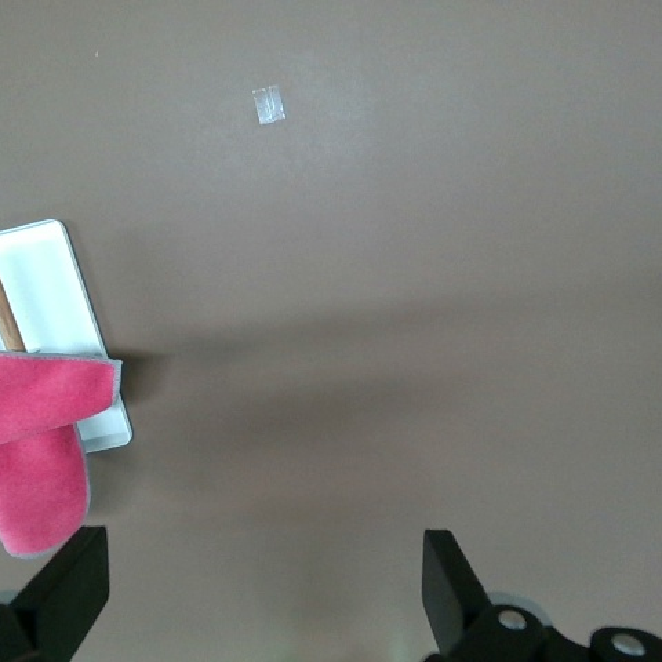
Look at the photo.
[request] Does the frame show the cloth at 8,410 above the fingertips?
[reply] Yes.
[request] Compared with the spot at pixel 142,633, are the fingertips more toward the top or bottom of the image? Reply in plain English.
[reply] The fingertips are closer to the top edge than the spot at pixel 142,633.
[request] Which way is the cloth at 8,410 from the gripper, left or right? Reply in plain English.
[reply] With respect to the fingers, the cloth at 8,410 is located on the left.
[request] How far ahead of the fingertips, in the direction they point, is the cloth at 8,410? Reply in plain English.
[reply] The gripper's remaining advance to be level with the cloth at 8,410 is 25.5 centimetres.
